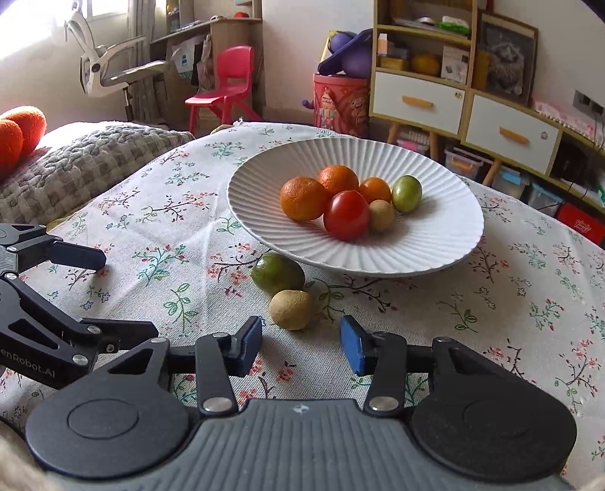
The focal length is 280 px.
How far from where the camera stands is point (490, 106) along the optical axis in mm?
714

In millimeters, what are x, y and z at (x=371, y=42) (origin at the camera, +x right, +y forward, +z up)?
(285, 852, 850)

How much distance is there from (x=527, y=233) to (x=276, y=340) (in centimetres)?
29.6

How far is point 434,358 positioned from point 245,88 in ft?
4.606

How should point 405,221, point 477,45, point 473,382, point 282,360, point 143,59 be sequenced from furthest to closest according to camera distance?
point 143,59 > point 477,45 > point 405,221 > point 282,360 > point 473,382

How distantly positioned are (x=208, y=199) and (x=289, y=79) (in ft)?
4.750

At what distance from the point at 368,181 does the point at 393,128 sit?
96.9 centimetres

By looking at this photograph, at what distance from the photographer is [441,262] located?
14.9 cm

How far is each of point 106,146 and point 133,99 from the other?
61.60 inches

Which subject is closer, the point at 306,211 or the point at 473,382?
the point at 473,382

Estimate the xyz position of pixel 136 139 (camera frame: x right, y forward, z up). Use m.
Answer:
(-0.256, 0.359, 0.183)

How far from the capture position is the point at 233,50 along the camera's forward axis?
3.620ft

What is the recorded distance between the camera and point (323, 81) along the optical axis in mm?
1024

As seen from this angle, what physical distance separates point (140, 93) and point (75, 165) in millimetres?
1711

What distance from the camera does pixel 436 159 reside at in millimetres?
1006

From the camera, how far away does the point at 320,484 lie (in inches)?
1.38

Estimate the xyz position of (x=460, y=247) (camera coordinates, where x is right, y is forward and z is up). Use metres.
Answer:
(0.105, 0.163, 0.006)

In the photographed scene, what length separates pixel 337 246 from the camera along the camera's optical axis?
19.3 centimetres

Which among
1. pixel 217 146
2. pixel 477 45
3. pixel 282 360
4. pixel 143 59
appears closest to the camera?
pixel 282 360

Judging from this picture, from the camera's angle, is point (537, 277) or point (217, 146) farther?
point (217, 146)

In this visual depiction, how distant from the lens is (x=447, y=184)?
230mm

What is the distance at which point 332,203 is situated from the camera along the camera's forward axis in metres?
0.200
